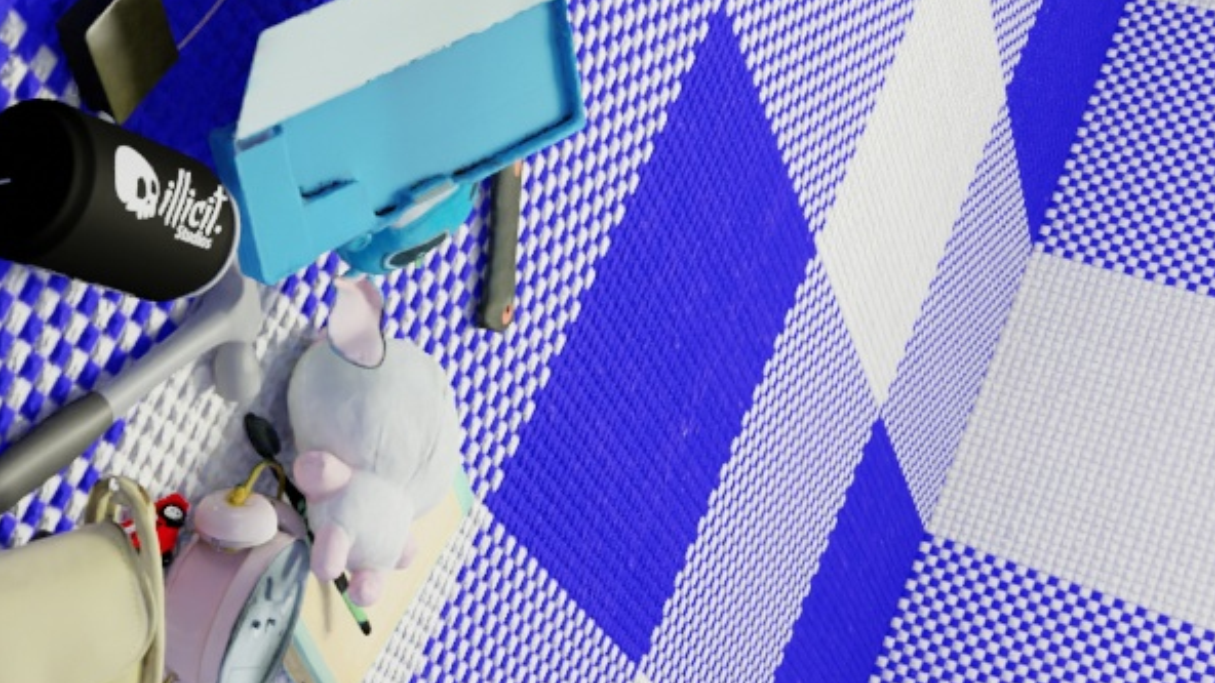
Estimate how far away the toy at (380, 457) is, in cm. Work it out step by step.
Endpoints: (387, 339), (387, 574)
Real size ≈ 14.9 cm
Apparent size = 574 − 339 = 235 px
Focal length ≈ 1880 px
Distance from the camera = focal length × real size ÷ apparent size = 1880 × 14.9 ÷ 235 = 119.2 cm
